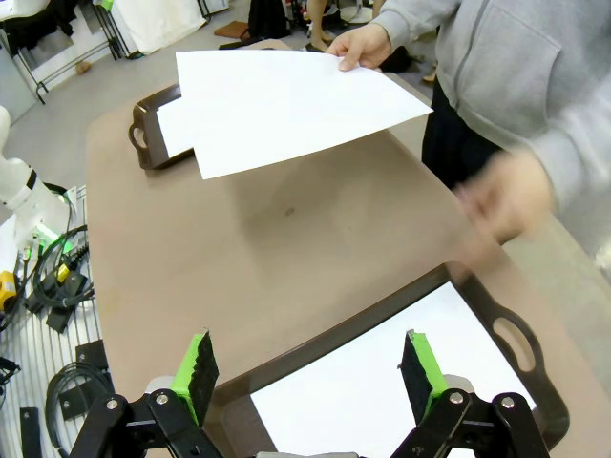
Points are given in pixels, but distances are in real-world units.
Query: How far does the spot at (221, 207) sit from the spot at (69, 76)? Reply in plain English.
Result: Between the spot at (69, 76) and the spot at (221, 207), the distance is 432.4 centimetres.
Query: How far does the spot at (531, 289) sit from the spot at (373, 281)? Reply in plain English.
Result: Between the spot at (373, 281) and the spot at (531, 289), the distance is 23.5 centimetres.
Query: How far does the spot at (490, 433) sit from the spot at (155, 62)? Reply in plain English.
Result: Between the spot at (155, 62) and the spot at (490, 433), the distance is 367.7 centimetres.
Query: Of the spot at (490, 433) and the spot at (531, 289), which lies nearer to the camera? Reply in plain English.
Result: Between the spot at (490, 433) and the spot at (531, 289), the one closer to the camera is the spot at (490, 433).
